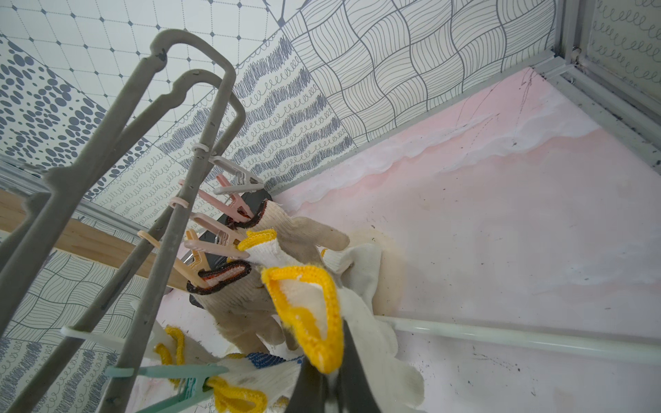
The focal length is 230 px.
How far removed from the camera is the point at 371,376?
0.100 meters

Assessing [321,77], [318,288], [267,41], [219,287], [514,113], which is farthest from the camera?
[321,77]

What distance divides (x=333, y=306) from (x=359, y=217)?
349 mm

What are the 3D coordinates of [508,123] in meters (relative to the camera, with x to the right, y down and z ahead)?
(0.279, -0.112, 0.355)

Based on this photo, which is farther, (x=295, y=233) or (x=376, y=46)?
(x=376, y=46)

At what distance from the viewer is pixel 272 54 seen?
1.355ft

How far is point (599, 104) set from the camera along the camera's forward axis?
0.994 ft

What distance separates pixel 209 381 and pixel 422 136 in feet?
1.474

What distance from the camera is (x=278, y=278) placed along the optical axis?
109 mm

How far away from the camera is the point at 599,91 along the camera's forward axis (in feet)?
1.039

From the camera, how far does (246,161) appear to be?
594mm

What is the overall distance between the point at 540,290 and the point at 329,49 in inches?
17.06

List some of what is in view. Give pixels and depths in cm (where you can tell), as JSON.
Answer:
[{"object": "white rod", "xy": [501, 332], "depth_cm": 23.9}, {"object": "white glove", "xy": [371, 343]}]

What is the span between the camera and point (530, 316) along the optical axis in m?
0.234

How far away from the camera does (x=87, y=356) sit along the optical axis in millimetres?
634

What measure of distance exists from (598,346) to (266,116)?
0.554m

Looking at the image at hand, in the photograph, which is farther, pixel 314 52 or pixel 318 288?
pixel 314 52

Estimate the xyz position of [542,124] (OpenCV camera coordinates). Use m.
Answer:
(0.304, -0.102, 0.326)
